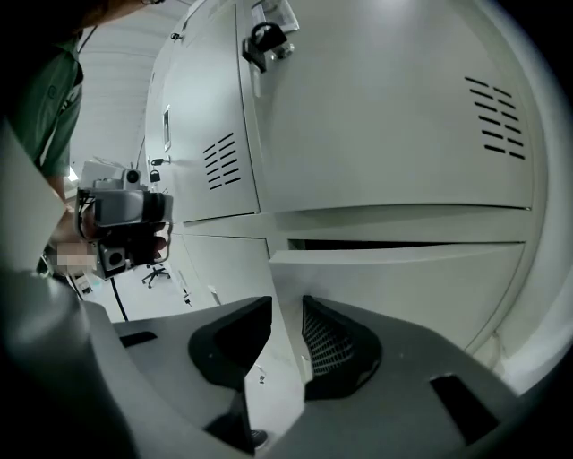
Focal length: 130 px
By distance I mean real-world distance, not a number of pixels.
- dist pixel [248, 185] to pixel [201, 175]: 9.9 centimeters.
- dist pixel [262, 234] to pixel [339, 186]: 9.8 centimeters.
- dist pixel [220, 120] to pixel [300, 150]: 11.9 centimeters.
